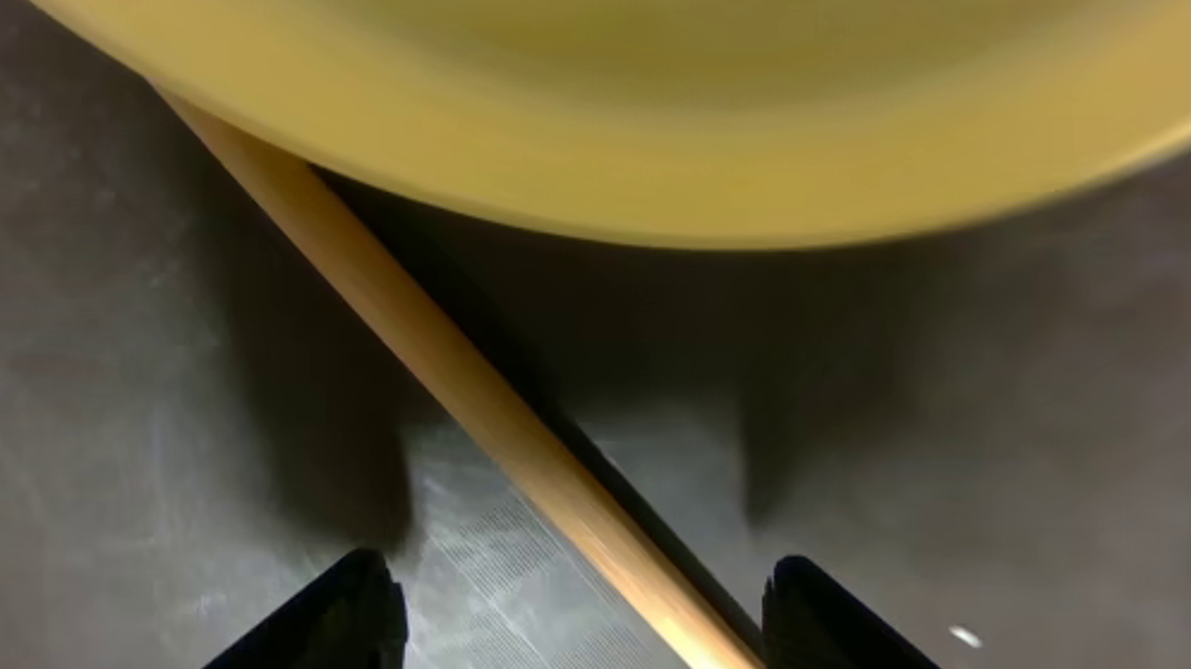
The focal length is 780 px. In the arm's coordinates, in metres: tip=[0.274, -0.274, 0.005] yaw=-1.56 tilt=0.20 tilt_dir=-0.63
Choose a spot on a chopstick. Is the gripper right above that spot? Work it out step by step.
Chopstick: pixel (504, 435)
Spot straight below the gripper: (565, 544)
Error right in the image ≈ -0.008 m
Error up in the image ≈ 0.016 m
Image right, in the arm's axes = (cos(yaw), sin(yaw)) = (cos(-1.56), sin(-1.56)) = (0.011, -1.000)
Image up, in the arm's axes = (-sin(yaw), cos(yaw)) = (1.000, 0.011)
Move = error right × image right + error up × image up = -0.008 × (0.011, -1.000) + 0.016 × (1.000, 0.011) = (0.016, 0.008) m
Goal = tip + move = (0.274, -0.274) + (0.016, 0.008) = (0.290, -0.266) m
Length of the move = √(0.016² + 0.008²) = 0.018 m
Lined up (within 0.02 m)? 0.018 < 0.02, so yes
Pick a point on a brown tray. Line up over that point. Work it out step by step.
Brown tray: pixel (49, 365)
Spot straight below the gripper: (565, 544)
Error right in the image ≈ -0.062 m
Error up in the image ≈ 0.027 m
Image right, in the arm's axes = (cos(yaw), sin(yaw)) = (cos(-1.56), sin(-1.56)) = (0.011, -1.000)
Image up, in the arm's axes = (-sin(yaw), cos(yaw)) = (1.000, 0.011)
Move = error right × image right + error up × image up = -0.062 × (0.011, -1.000) + 0.027 × (1.000, 0.011) = (0.026, 0.062) m
Goal = tip + move = (0.274, -0.274) + (0.026, 0.062) = (0.300, -0.212) m
Length of the move = √(0.026² + 0.062²) = 0.067 m
Lined up before moving (within 0.02 m)? 0.067 ≥ 0.02, so no
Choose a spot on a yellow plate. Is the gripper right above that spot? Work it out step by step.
Yellow plate: pixel (720, 32)
Spot straight below the gripper: (565, 544)
Error right in the image ≈ 0.017 m
Error up in the image ≈ 0.065 m
Image right, in the arm's axes = (cos(yaw), sin(yaw)) = (cos(-1.56), sin(-1.56)) = (0.011, -1.000)
Image up, in the arm's axes = (-sin(yaw), cos(yaw)) = (1.000, 0.011)
Move = error right × image right + error up × image up = 0.017 × (0.011, -1.000) + 0.065 × (1.000, 0.011) = (0.065, -0.016) m
Goal = tip + move = (0.274, -0.274) + (0.065, -0.016) = (0.339, -0.290) m
Length of the move = √(0.065² + (-0.016)²) = 0.067 m
Lined up (within 0.02 m)? 0.067 ≥ 0.02, so no
